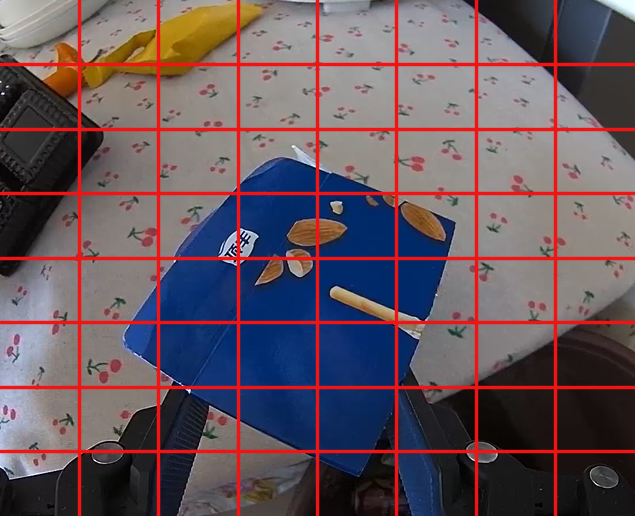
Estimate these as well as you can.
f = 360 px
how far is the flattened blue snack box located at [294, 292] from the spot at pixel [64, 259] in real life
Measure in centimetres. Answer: 16.8
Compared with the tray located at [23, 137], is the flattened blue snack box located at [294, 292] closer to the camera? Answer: yes
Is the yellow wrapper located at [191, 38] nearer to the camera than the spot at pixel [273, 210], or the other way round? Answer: spot at pixel [273, 210]
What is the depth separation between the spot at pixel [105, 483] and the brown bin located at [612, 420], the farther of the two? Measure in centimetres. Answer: 14.8
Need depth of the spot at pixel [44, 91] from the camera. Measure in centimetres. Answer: 19.1
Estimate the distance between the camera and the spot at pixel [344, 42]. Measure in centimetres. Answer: 29.6
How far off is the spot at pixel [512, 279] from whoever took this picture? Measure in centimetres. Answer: 18.6
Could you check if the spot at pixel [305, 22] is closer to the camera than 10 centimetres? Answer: no
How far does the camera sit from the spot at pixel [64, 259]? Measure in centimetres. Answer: 20.4
